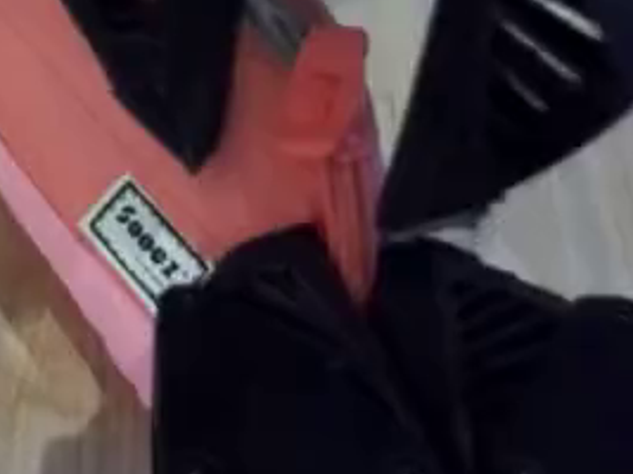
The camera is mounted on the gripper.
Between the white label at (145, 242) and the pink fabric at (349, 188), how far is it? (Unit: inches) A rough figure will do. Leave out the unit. 3
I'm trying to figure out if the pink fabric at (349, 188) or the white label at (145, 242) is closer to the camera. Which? pink fabric
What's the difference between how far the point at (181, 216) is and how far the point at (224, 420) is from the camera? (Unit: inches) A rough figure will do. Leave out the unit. 3
